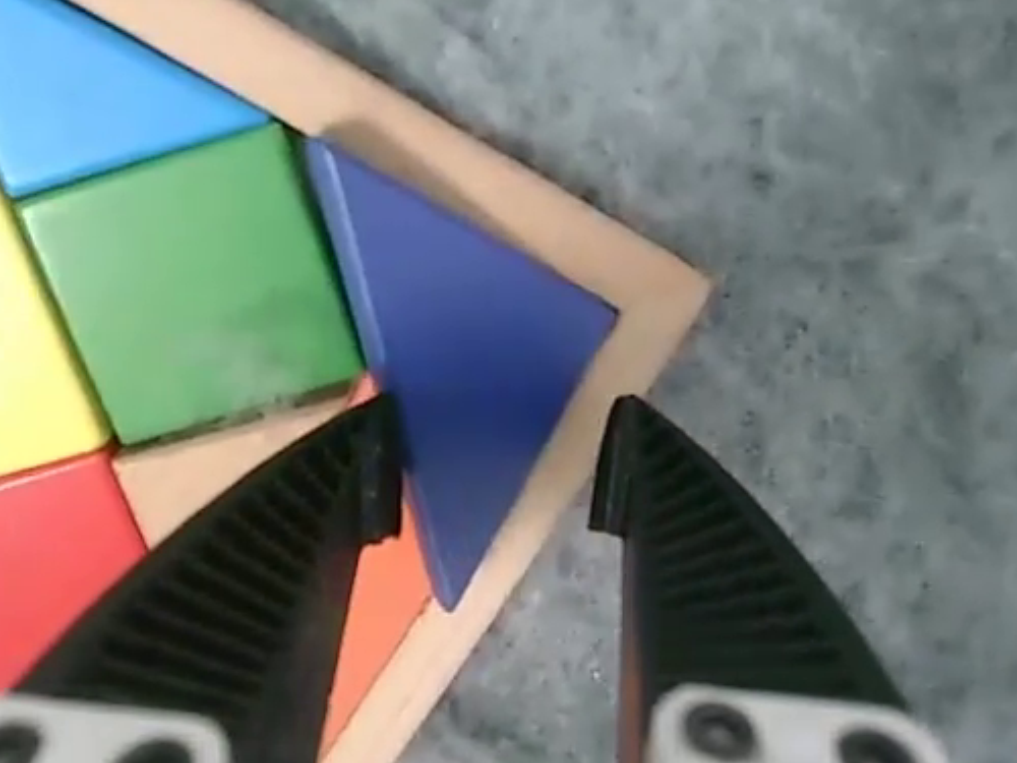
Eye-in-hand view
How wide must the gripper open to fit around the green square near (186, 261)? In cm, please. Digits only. 3.5
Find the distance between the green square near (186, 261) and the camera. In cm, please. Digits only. 11.9
